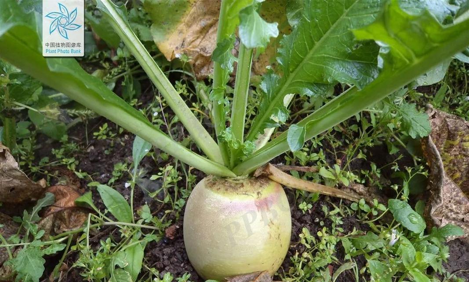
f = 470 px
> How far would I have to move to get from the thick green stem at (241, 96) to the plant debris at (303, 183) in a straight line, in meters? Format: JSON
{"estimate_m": 0.117}
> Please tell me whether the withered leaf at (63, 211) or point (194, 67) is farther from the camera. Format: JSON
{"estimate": "point (194, 67)"}
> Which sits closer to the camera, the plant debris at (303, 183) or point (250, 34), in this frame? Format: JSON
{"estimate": "point (250, 34)"}
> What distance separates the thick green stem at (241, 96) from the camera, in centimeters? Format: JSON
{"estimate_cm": 45.0}
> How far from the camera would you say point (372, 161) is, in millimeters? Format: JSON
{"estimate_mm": 569}
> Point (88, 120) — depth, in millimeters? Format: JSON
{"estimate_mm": 633}
